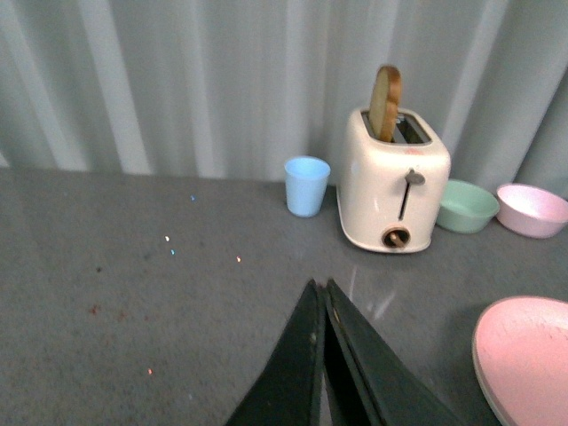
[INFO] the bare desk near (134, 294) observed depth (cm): 46
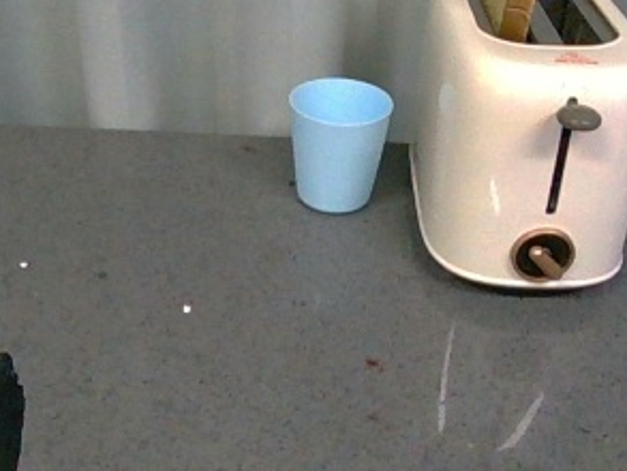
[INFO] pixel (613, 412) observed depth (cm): 49
